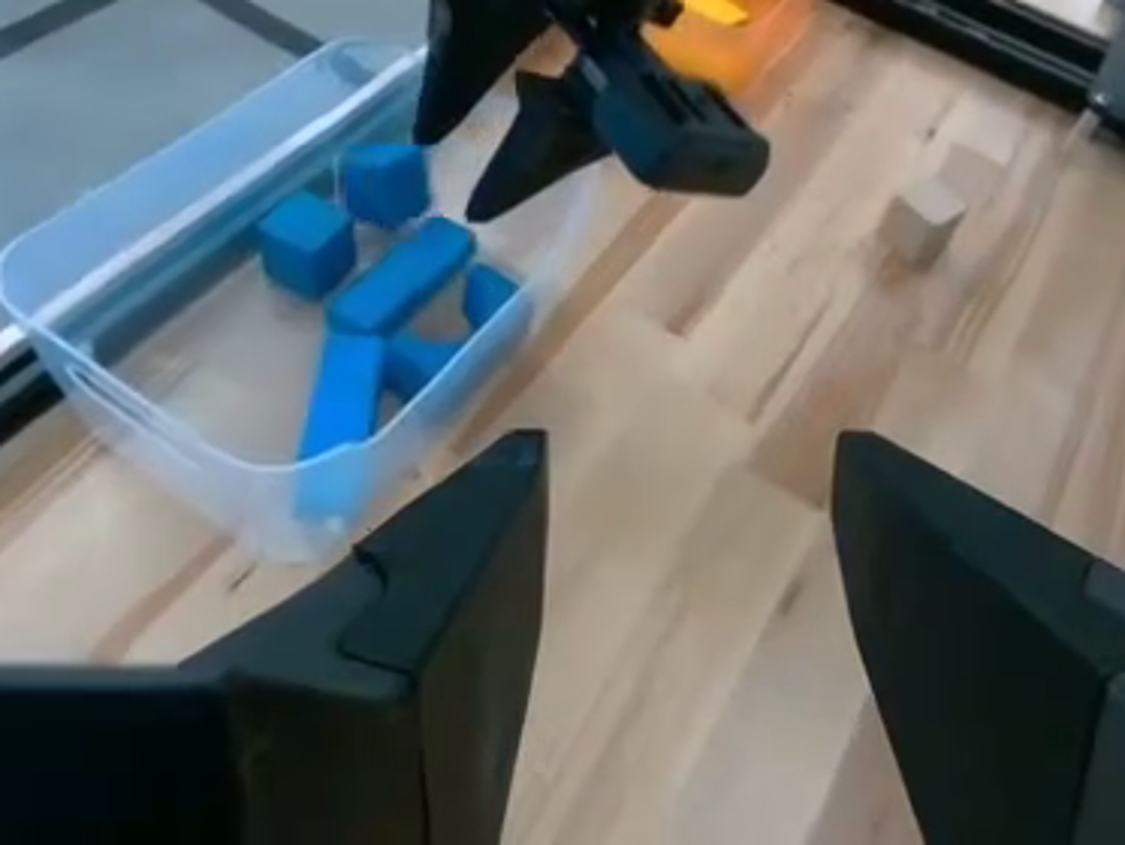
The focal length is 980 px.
Q1. Any idea how wide the blue cube near (306, 242) is, in cm? Just the number.
A1. 4.1

Q2. Which is closer to where the photo was taken from, the blue cube near (306, 242) or the plain light-wood block near (924, 215)?
A2. blue cube

